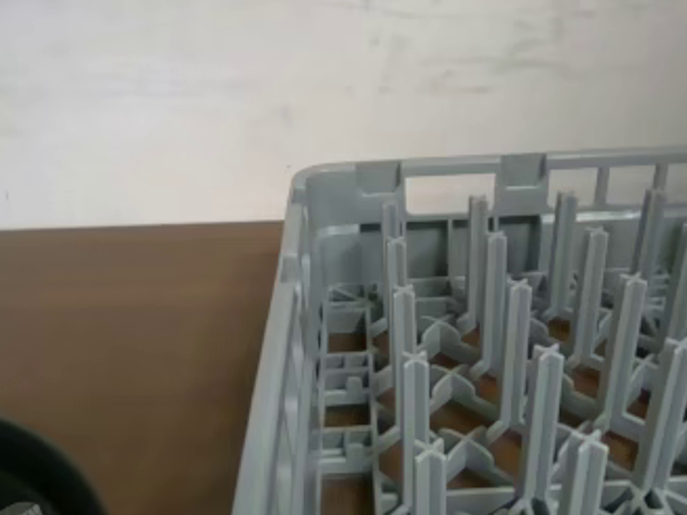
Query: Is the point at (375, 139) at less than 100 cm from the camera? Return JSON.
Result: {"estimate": true}
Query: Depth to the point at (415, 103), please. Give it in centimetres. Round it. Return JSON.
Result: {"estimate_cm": 59}
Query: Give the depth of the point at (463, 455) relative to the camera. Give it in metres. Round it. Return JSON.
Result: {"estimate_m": 0.32}
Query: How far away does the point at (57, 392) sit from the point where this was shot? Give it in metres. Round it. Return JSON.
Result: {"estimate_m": 0.42}
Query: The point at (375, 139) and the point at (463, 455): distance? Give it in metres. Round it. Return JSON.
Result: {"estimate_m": 0.35}
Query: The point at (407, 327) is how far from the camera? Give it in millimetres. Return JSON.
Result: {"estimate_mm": 330}
